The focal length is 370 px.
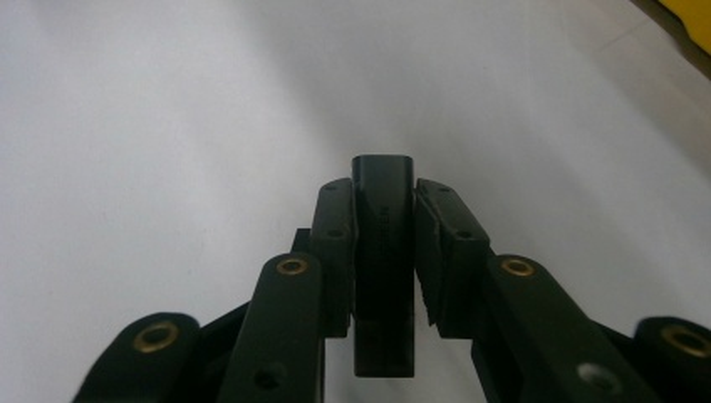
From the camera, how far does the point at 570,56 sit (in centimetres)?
15.3

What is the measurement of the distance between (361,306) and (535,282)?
0.136ft

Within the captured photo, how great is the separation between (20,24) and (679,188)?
0.277 m

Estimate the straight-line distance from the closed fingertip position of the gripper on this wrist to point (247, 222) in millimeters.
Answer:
50

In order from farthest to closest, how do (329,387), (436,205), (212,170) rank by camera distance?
(212,170)
(329,387)
(436,205)

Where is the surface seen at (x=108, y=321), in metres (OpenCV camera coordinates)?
(-0.082, 0.040, 0.120)

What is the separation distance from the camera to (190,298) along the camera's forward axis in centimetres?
12.2

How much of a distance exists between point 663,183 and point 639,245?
27 millimetres

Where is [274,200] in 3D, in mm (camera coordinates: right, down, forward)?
(-29, 0, 133)

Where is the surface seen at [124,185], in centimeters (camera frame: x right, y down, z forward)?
(-8.6, -0.6, 13.5)

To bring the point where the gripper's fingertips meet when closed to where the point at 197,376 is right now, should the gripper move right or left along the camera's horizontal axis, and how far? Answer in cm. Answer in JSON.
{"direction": "left", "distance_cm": 3.4}

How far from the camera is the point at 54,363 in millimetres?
116

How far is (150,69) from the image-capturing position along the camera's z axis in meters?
0.152

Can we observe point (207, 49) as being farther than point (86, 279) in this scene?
Yes

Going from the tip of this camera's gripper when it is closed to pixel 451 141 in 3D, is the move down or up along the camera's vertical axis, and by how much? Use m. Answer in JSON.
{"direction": "up", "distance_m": 0.029}

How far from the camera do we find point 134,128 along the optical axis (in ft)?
0.469

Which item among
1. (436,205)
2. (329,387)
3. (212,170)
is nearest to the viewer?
(436,205)

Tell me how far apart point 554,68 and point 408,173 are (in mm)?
99

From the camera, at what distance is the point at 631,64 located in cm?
15.1

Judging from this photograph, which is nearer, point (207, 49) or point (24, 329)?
point (24, 329)

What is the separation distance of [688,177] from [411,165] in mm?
114

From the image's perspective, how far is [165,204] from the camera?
0.436ft

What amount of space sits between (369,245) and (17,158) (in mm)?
144

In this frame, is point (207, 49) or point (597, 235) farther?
point (207, 49)

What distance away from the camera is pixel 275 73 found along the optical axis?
15.1cm

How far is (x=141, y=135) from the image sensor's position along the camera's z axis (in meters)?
0.142

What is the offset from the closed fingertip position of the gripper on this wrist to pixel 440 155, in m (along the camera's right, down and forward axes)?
(0.024, -0.024, 0.026)
